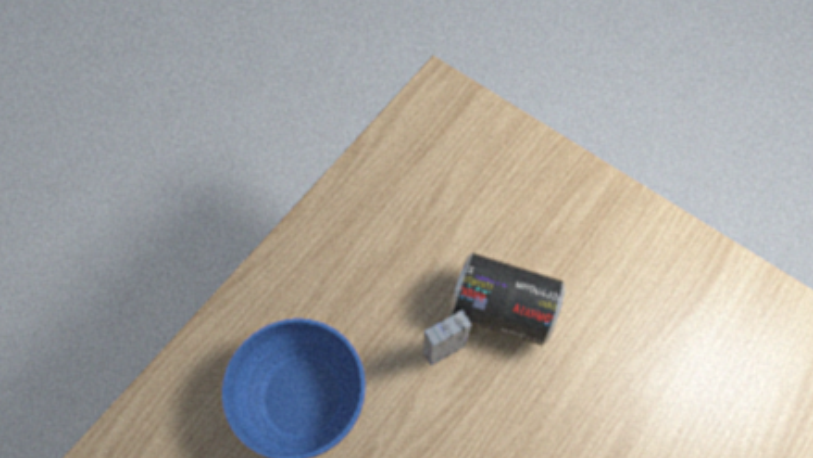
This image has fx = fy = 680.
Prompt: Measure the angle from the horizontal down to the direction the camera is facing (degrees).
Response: 65

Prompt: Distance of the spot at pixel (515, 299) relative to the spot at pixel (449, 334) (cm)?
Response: 8

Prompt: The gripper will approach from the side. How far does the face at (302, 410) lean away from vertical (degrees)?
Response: 90

